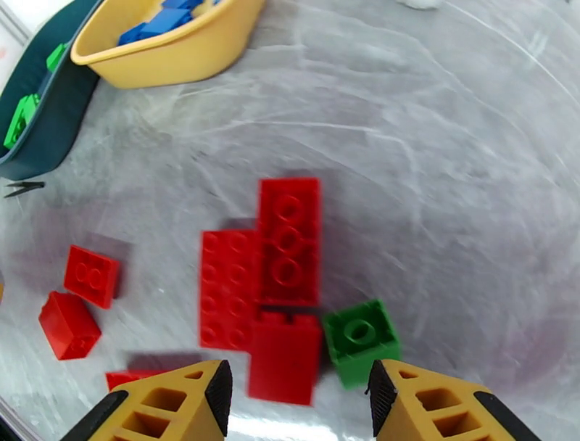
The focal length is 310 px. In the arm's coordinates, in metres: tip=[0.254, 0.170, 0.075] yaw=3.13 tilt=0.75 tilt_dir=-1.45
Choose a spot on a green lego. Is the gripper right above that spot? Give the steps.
Green lego: at (361, 336)
Spot straight below the gripper: (313, 355)
Offset right in the picture ≈ 0.022 m
Offset up in the picture ≈ 0.007 m
Picture right, in the arm's axes = (cos(yaw), sin(yaw)) = (cos(3.13), sin(3.13)) = (-1.000, 0.012)
Picture up, in the arm's axes = (-sin(yaw), cos(yaw)) = (-0.012, -1.000)
Move = offset right × picture right + offset up × picture up = 0.022 × (-1.000, 0.012) + 0.007 × (-0.012, -1.000) = (-0.022, -0.007) m
Goal = tip + move = (0.254, 0.170) + (-0.022, -0.007) = (0.232, 0.163) m
Distance to move = √((-0.022)² + (-0.007)²) = 0.023 m
Lined up (within 0.02 m)? 0.023 ≥ 0.02, so no
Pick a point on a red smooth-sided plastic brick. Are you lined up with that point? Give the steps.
Red smooth-sided plastic brick: at (71, 329)
Spot straight below the gripper: (313, 355)
Offset right in the picture ≈ -0.156 m
Offset up in the picture ≈ -0.004 m
Picture right, in the arm's axes = (cos(yaw), sin(yaw)) = (cos(3.13), sin(3.13)) = (-1.000, 0.012)
Picture up, in the arm's axes = (-sin(yaw), cos(yaw)) = (-0.012, -1.000)
Move = offset right × picture right + offset up × picture up = -0.156 × (-1.000, 0.012) + (-0.004) × (-0.012, -1.000) = (0.156, 0.002) m
Goal = tip + move = (0.254, 0.170) + (0.156, 0.002) = (0.410, 0.172) m
Distance to move = √(0.156² + 0.002²) = 0.156 m
Lined up (within 0.02 m)? 0.156 ≥ 0.02, so no
